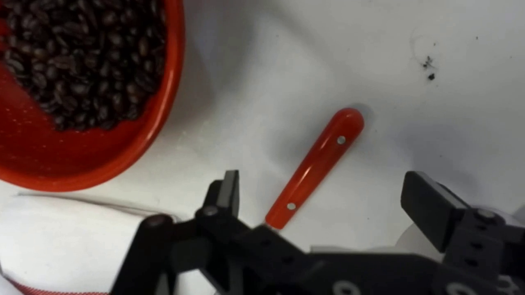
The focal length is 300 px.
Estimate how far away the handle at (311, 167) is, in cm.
18.2
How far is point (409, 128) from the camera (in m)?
0.17
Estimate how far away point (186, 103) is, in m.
0.19
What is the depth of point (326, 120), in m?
0.18
